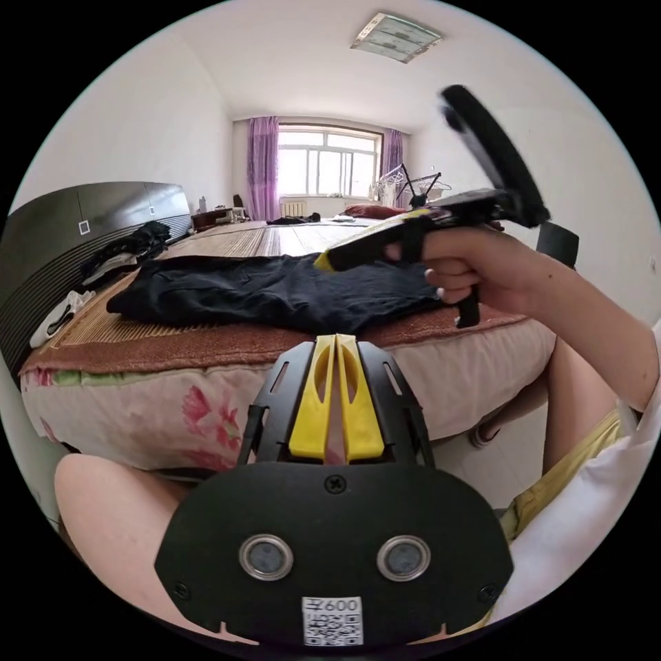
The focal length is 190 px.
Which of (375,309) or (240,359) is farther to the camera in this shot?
(375,309)

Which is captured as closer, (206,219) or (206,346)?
(206,346)

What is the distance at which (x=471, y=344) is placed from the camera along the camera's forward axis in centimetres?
34.1

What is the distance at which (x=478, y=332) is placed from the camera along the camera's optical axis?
356mm

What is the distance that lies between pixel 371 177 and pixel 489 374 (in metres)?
6.723

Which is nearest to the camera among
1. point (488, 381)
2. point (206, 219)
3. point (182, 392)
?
point (182, 392)

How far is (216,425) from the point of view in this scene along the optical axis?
23.9 centimetres

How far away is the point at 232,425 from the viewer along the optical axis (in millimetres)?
238

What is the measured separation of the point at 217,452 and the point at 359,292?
425mm

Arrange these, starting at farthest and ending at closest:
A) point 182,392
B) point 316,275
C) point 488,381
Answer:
point 316,275, point 488,381, point 182,392

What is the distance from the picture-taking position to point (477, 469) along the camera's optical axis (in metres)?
0.729

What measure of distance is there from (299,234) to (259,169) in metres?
4.892

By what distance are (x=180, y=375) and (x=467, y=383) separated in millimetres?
498

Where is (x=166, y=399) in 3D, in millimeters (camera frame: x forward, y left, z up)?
(221, 254, -97)

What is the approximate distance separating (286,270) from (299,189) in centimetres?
588.0

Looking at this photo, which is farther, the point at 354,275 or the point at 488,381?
the point at 354,275

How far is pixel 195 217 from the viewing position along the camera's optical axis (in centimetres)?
259.8

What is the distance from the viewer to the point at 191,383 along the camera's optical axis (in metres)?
0.234

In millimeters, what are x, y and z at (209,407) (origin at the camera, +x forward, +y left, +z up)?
(235, 178, -102)

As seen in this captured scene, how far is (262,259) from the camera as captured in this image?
59.4cm

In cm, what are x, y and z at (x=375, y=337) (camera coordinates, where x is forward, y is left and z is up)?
(32.1, -7.0, -0.1)

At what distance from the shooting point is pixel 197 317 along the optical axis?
0.318m

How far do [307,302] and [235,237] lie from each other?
4.149 ft
